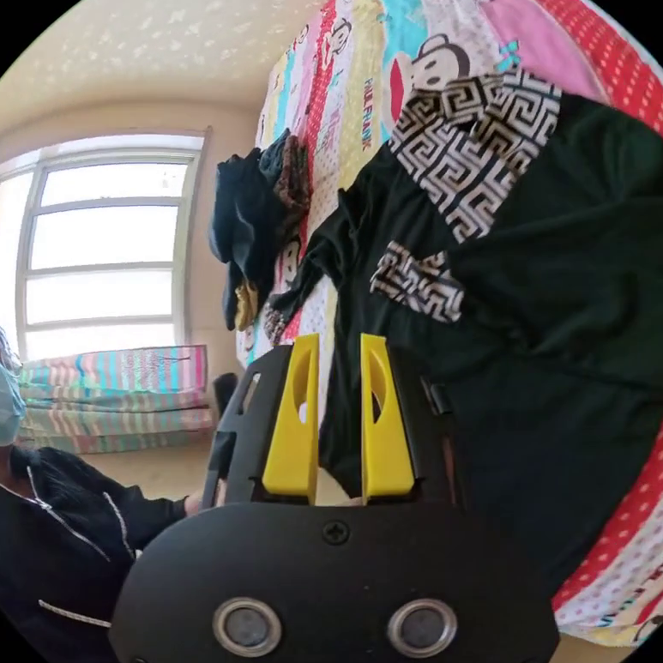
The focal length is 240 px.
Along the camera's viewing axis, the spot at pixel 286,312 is 50.7 cm out.
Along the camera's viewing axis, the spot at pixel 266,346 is 62.7 cm out.
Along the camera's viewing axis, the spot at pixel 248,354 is 75.4 cm out.
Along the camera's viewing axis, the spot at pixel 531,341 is 14.6 cm out.
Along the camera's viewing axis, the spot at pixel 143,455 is 98.6 cm out.
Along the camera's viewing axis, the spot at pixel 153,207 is 104.7 cm out.
